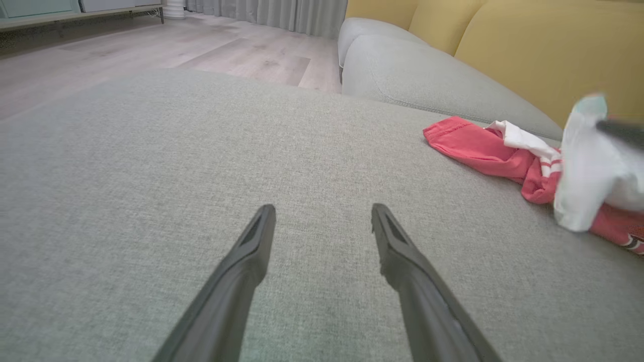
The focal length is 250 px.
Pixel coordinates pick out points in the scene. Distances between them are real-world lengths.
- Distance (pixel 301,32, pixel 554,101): 320 centimeters.
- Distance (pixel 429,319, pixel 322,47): 301 centimeters.
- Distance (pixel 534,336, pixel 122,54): 208 centimeters.
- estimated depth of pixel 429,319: 6 centimeters.
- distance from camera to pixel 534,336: 14 centimeters.
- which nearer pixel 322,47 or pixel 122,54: Pixel 122,54.
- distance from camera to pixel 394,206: 19 centimeters.
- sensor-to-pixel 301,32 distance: 317 centimeters.
